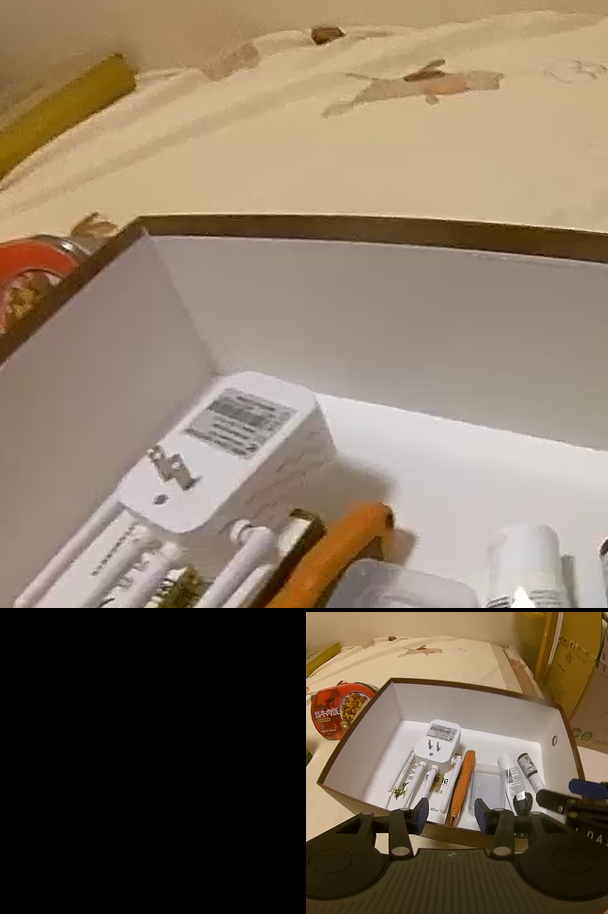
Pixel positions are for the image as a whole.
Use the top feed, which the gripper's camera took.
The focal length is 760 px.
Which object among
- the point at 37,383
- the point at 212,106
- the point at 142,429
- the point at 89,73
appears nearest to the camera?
the point at 37,383

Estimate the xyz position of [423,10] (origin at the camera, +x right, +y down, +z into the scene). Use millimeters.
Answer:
(147, -412, 1013)

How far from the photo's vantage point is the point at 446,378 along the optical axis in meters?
0.362

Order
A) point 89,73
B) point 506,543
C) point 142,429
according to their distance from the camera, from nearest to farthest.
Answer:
1. point 506,543
2. point 142,429
3. point 89,73

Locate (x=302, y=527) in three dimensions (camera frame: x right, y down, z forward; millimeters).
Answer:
(-1, 91, 308)

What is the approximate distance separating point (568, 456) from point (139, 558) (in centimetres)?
19.6

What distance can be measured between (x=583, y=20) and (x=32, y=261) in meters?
0.721

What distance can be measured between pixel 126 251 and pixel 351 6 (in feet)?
2.541

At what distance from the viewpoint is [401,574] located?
0.307 metres

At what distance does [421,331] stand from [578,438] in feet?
0.287

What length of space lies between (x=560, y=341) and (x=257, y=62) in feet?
2.976

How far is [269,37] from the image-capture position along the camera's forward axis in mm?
1148

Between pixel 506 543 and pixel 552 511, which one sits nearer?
pixel 506 543

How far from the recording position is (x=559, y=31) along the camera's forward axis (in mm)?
859

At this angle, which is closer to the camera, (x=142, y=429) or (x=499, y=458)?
(x=499, y=458)

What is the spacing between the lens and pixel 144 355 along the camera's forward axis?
43.5cm

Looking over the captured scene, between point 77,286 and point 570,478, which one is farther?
point 77,286

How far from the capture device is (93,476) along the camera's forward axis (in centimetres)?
41.2

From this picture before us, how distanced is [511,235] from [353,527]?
0.133 metres

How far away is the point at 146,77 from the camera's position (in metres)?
1.301

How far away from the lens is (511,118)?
0.688 metres

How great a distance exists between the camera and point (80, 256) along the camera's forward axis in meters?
0.444

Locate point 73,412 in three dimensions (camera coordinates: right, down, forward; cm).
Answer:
(-12.4, 5.3, 40.1)
